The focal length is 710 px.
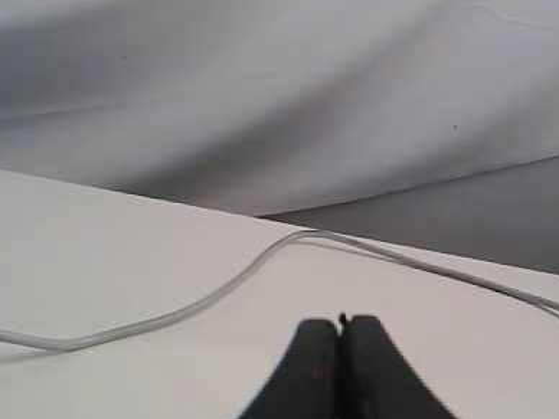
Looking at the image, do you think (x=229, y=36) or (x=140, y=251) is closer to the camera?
(x=140, y=251)

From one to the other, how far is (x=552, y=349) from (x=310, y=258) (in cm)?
22.9

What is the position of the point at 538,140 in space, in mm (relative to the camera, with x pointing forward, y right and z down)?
(937, 349, -93)

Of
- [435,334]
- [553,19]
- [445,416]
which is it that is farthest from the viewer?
[553,19]

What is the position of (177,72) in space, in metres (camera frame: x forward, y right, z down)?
(0.913, -0.128, -0.174)

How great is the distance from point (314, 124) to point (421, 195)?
0.18 m

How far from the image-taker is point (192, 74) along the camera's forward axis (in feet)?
3.00

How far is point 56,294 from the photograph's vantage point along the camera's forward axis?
0.55 m

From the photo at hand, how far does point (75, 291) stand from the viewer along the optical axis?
0.56m

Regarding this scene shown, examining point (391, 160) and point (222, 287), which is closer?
point (222, 287)

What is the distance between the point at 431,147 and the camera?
0.95 m

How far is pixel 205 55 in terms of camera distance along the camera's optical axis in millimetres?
905

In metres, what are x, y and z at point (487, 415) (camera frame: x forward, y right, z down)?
(0.488, 0.145, 0.144)

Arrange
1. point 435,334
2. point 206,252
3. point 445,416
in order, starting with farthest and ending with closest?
point 206,252 > point 435,334 > point 445,416

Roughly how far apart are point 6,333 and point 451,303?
0.36 meters

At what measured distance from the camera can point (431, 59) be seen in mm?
902

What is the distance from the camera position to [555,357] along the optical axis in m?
0.57

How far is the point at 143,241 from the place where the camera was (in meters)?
0.65

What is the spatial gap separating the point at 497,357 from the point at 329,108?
461 millimetres

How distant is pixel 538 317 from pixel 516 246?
39.1 centimetres

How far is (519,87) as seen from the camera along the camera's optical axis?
0.91 meters

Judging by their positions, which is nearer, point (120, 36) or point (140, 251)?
point (140, 251)

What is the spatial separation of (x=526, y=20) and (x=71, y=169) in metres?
0.62
